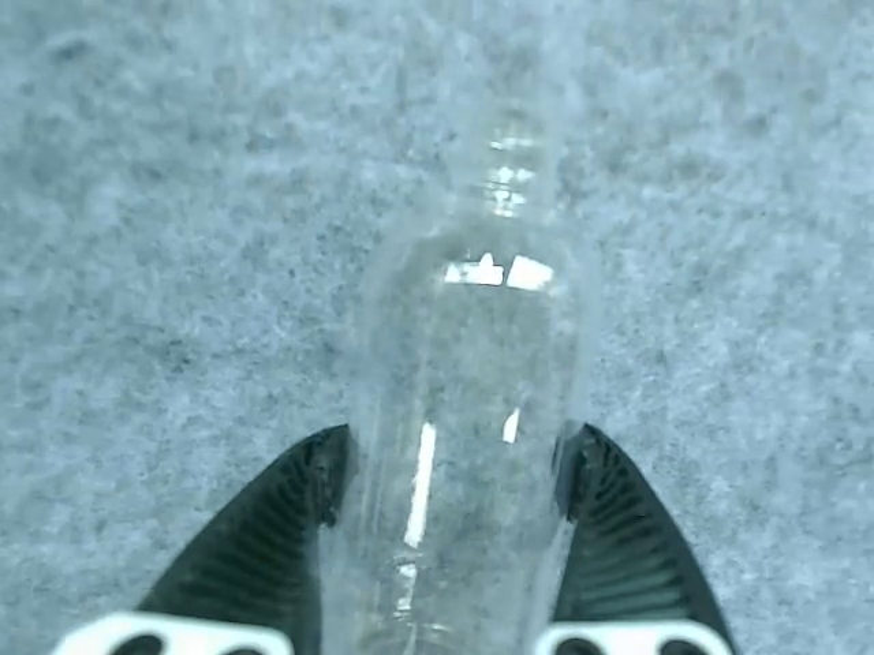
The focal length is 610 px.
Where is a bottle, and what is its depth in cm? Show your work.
Position in the image: (474, 326)
Opposite edges: (358, 339), (585, 369)
Apparent size = √((585 − 358)² + (369 − 339)²) = 229 px
True size ≈ 4.5 cm
Depth = focal length × true size / apparent size = 610 × 4.5 / 229 = 12.0 cm
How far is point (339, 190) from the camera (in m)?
0.114
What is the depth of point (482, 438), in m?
0.121
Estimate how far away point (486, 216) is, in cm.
11.3
